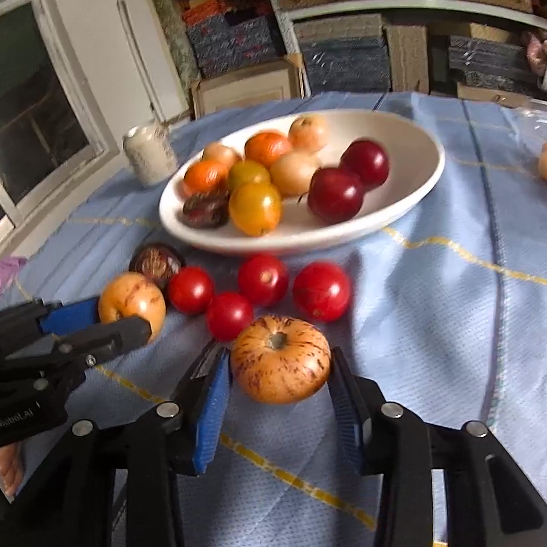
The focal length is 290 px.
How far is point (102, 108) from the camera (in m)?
1.017
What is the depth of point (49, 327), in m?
0.142
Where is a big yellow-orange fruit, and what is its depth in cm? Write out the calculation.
Pixel: (278, 357)
Edge pixels: (230, 357), (330, 362)
Apparent size = √((330 − 230)² + (362 − 357)²) = 100 px
True size ≈ 3.9 cm
Depth = focal length × true size ÷ apparent size = 290 × 3.9 ÷ 100 = 11.3 cm
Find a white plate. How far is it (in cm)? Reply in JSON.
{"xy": [415, 152], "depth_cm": 22.1}
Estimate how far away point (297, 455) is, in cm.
11.3
